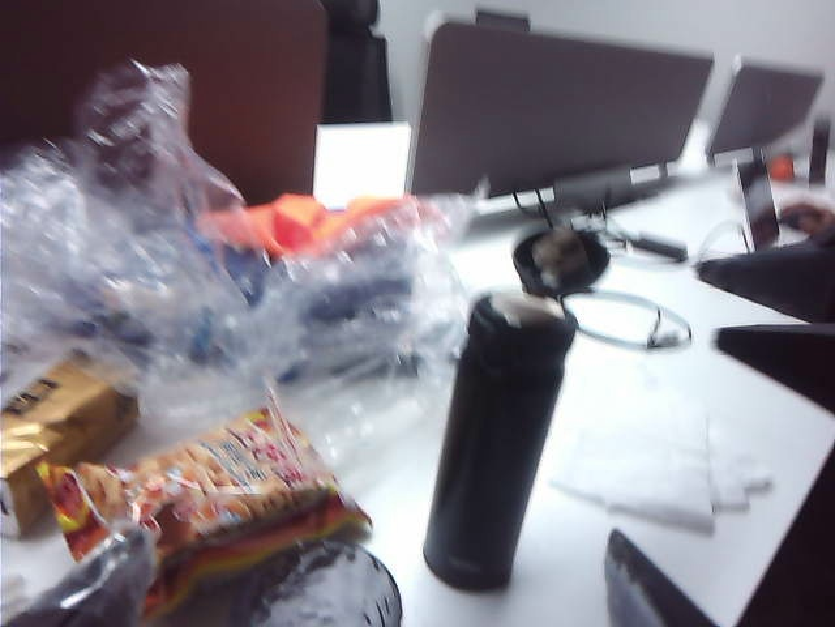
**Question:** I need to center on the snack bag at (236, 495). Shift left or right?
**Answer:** left

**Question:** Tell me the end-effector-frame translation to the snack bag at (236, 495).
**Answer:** left 0.112 meters, down 0.197 meters, forward 0.202 meters

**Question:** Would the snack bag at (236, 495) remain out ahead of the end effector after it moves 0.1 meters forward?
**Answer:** yes

